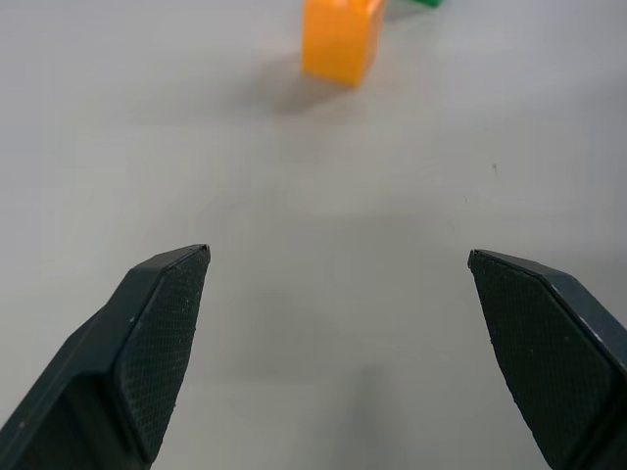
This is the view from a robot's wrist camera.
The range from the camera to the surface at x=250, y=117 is 7.2 inches.
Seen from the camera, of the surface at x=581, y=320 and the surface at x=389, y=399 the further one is the surface at x=389, y=399.
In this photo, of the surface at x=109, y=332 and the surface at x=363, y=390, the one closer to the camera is the surface at x=109, y=332.
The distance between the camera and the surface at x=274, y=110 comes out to 7.3 inches.
